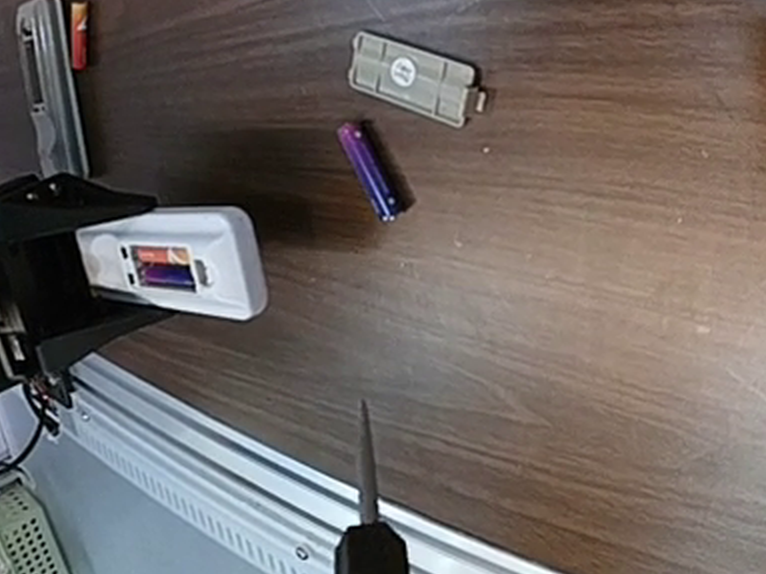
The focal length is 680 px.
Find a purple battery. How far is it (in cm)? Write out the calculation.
Pixel: (373, 179)
Endpoints: (348, 124), (394, 217)
Apparent span = √((394 - 348)² + (217 - 124)²) = 104 px
Actual span ≈ 4.3 cm
Distance = focal length × actual span / apparent span = 680 × 4.3 / 104 = 28.1 cm
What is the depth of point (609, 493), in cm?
26.4
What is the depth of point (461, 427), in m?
0.30
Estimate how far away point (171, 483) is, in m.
0.52
